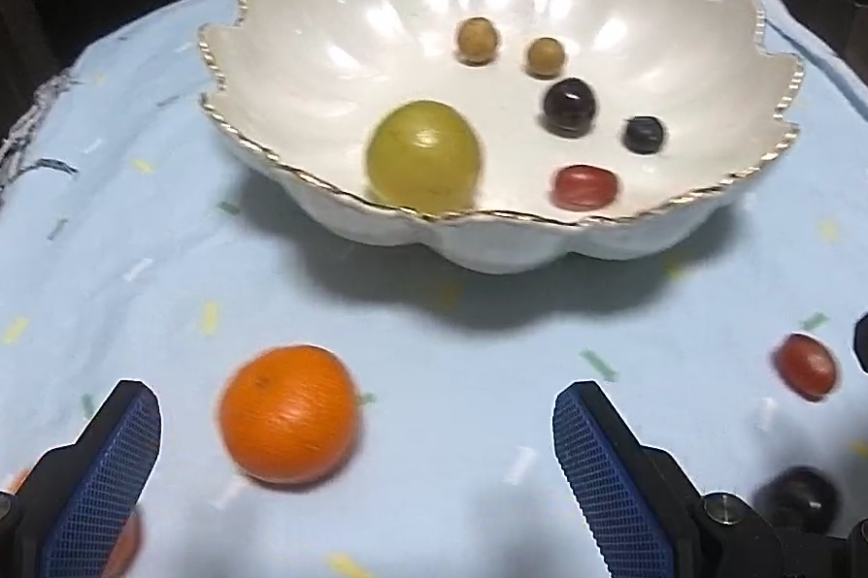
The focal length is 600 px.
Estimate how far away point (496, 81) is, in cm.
31.6
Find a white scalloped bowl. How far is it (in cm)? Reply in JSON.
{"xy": [327, 45], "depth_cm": 32.6}
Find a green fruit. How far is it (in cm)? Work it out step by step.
Pixel: (424, 154)
Edge pixels: (370, 142), (481, 170)
Span in the image = sqrt((481 - 370)^2 + (170 - 142)^2) = 114 px
Actual span ≈ 4.4 cm
Distance from the camera = focal length * actual span / span in the image = 600 * 4.4 / 114 = 23.2 cm
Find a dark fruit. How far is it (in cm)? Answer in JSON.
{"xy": [570, 102], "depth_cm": 26.7}
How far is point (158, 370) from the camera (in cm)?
21.8
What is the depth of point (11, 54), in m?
0.58
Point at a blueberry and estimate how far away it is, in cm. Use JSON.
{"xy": [641, 137], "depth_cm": 26.0}
